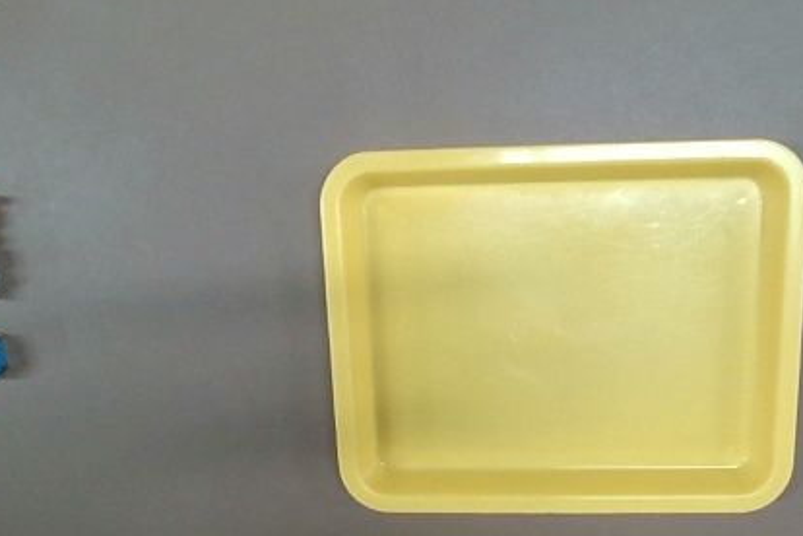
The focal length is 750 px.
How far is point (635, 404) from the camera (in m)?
0.56
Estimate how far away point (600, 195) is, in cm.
53.2
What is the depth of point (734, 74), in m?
0.51
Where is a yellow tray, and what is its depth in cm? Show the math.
Pixel: (567, 325)
Endpoints: (565, 146), (565, 513)
Span in pixels = 513 − 146 = 367 px
Actual span ≈ 26.3 cm
Depth = focal length × actual span ÷ span in pixels = 750 × 26.3 ÷ 367 = 53.7 cm
